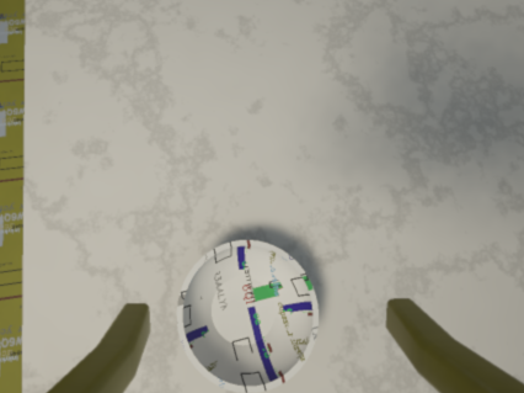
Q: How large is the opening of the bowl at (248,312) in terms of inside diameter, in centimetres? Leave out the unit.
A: 11
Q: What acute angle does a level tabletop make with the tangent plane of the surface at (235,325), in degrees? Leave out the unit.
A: 0
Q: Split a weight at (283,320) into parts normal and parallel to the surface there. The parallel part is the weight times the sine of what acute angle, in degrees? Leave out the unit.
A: 45
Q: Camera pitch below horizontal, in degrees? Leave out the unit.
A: 74
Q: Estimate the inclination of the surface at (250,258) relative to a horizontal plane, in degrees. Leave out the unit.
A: 56
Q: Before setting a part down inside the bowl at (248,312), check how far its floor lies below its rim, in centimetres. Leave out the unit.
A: 4
